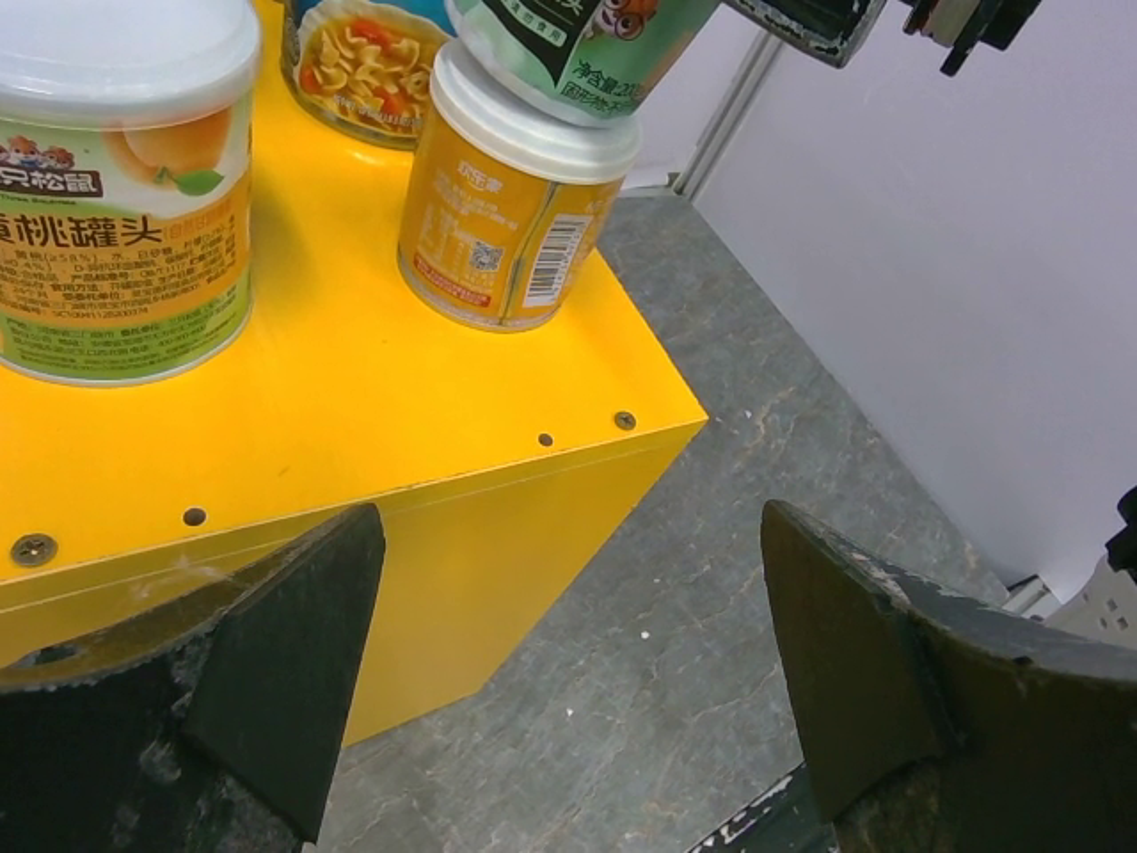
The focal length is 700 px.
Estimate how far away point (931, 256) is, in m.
0.826
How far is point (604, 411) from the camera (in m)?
0.240
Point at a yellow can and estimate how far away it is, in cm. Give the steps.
Pixel: (507, 203)
Edges: (413, 162), (597, 237)
Size in pixels = √((597 − 413)² + (237 − 162)²) = 199 px
True size ≈ 6.2 cm
Distance from the camera = focal length × true size / size in pixels = 700 × 6.2 / 199 = 21.8 cm
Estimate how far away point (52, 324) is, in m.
0.160
